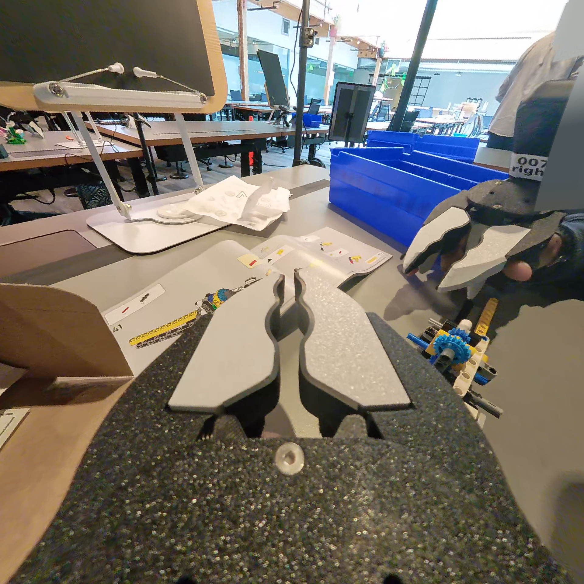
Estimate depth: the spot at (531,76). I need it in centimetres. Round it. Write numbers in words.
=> one hundred four centimetres
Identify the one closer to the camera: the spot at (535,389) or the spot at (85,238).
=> the spot at (535,389)
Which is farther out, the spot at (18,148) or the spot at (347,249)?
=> the spot at (18,148)
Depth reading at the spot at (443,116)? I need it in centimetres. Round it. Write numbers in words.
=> four hundred ninety-seven centimetres
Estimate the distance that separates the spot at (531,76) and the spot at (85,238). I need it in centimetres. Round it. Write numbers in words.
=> one hundred seventy centimetres
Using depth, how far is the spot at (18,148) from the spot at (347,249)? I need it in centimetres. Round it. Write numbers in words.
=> one hundred seventy-three centimetres
